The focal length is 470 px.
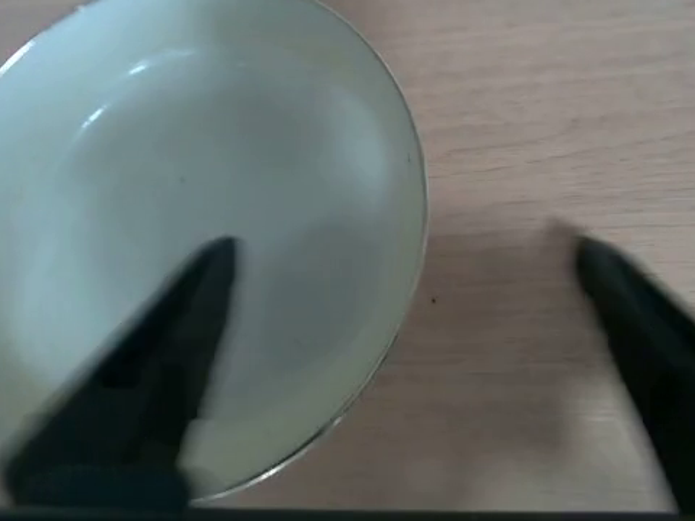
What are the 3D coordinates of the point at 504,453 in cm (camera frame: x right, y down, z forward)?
(4.3, 5.3, 12.6)

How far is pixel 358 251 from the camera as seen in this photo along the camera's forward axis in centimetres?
14.0

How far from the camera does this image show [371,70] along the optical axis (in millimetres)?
133

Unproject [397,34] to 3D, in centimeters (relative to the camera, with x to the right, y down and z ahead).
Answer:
(1.6, -7.3, 15.0)

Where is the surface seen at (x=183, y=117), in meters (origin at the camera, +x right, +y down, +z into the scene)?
(-0.054, -0.047, 0.160)

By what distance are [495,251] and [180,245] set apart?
0.323 ft

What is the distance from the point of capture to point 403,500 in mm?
130

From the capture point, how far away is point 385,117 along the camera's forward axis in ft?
0.441

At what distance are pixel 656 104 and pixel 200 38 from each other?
141 mm

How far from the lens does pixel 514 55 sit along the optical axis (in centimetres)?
14.1

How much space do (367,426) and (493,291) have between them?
5.3 cm

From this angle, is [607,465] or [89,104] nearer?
[607,465]

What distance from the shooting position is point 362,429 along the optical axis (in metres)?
0.135

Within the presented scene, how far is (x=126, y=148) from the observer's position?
16.3cm

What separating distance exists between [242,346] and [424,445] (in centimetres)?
6.0

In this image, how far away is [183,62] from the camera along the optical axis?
159 mm

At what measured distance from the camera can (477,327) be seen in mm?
132

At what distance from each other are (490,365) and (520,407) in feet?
0.045
